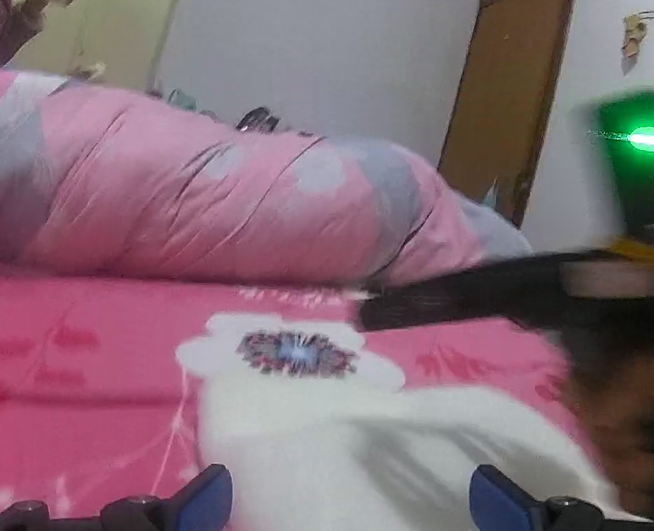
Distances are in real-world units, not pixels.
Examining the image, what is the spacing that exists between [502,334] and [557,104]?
164.7 centimetres

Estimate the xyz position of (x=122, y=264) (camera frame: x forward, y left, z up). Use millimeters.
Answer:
(640, 264, 9)

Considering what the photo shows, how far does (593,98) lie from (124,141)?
190.8 centimetres

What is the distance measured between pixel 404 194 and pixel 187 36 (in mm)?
1963

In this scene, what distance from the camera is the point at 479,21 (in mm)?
2701

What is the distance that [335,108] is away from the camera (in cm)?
265.4

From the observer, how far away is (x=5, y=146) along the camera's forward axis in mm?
529

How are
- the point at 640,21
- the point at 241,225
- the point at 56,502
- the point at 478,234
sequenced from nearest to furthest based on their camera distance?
the point at 56,502 → the point at 241,225 → the point at 478,234 → the point at 640,21

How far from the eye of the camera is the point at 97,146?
1.978 ft

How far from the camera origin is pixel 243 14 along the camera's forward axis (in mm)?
2407

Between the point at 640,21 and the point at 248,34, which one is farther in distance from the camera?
the point at 248,34

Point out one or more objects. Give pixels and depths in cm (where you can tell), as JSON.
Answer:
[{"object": "rolled pink quilt", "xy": [153, 185], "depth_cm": 62.8}, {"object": "white garment", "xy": [347, 455]}, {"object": "pink bed", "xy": [1, 379], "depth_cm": 33.3}]

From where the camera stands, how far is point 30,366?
0.372 m

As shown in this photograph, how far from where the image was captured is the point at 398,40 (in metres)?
2.677

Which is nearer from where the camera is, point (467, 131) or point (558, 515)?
point (558, 515)

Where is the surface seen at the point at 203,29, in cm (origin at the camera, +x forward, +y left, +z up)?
(236.3, 61.6, 120.3)

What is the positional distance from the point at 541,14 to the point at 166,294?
2.376m

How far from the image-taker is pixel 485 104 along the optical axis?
100.66 inches
